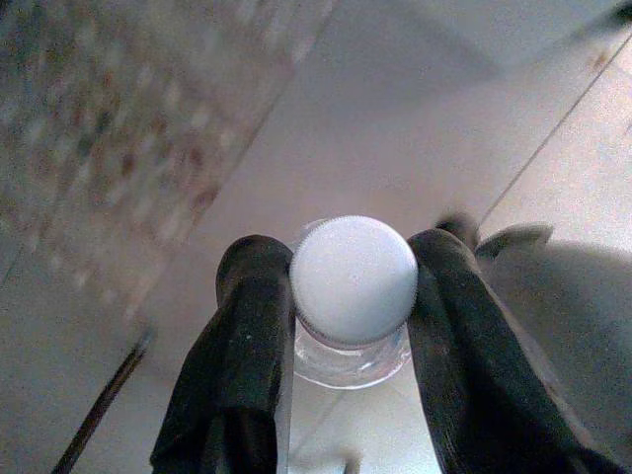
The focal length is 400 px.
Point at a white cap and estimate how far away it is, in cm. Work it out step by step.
Location: (354, 267)
Edge pixels: (339, 217), (370, 342)
Span in pixels = sqrt((370 - 339)^2 + (342 - 217)^2) = 129 px
Actual span ≈ 2.8 cm
Depth = focal length * actual span / span in pixels = 400 * 2.8 / 129 = 8.7 cm
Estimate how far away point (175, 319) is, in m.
0.680
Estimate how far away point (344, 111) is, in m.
0.589
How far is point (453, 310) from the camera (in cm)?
6.8
